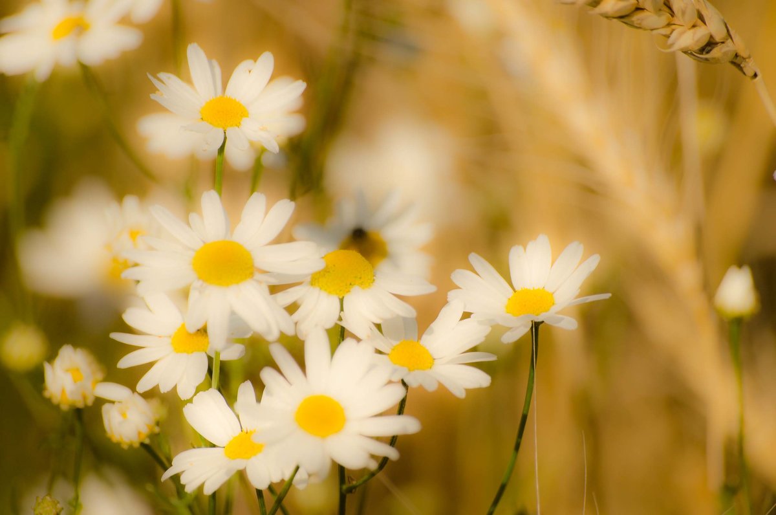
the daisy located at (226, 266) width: 23 mm.
